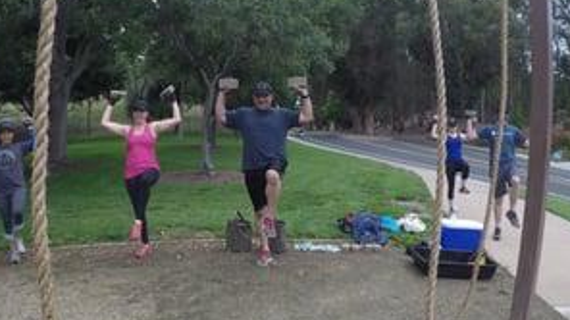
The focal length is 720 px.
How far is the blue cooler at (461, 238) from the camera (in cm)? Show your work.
Opposite edges: (440, 234), (482, 234)
Physical span ≈ 38.2 cm
Span in pixels = 482 - 440 = 42 px
Distance from the camera = focal length · physical span / span in pixels = 720 · 38.2 / 42 = 654.9 cm
